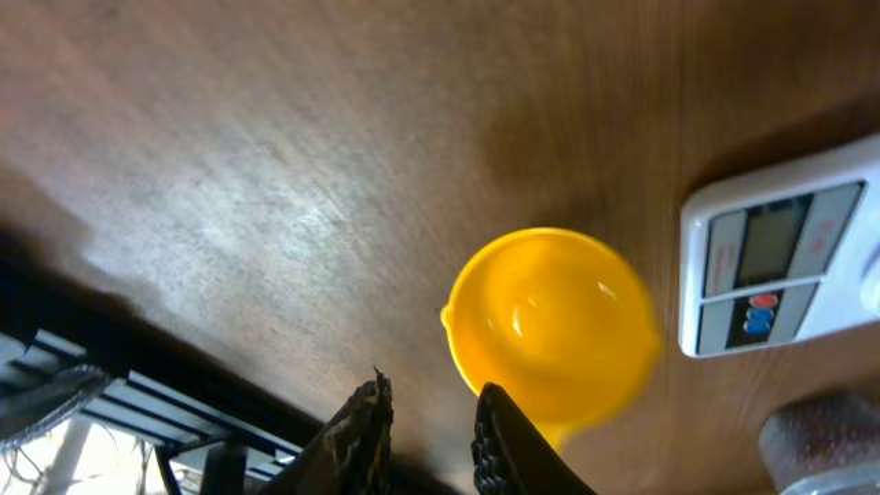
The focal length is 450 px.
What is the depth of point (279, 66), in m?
0.134
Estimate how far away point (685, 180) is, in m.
0.191
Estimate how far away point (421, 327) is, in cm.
24.8
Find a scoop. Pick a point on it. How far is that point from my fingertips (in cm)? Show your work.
Where the fingertips would meet: pixel (436, 406), depth ≈ 9.5 cm
Scoop: pixel (547, 314), depth ≈ 16.1 cm
Ahead = object depth - fingertip depth = 16.1 - 9.5 = 6.6 cm
Right of the fingertips ≈ 3.9 cm
Down from the fingertips ≈ -1.0 cm
Total distance = sqrt(ahead^2 + right^2 + down^2) = sqrt(6.6^2 + 3.9^2 + (-1.0)^2) = 7.7 cm
